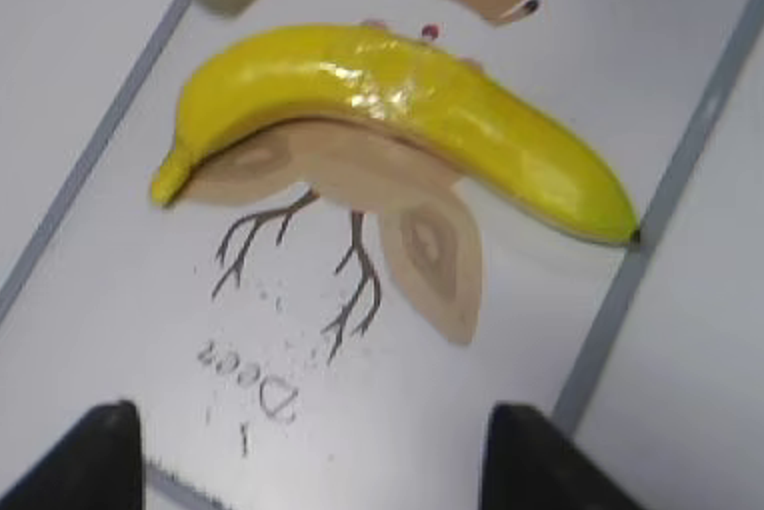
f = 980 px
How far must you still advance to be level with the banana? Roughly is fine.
10 inches
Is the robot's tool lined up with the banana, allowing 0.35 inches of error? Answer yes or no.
no
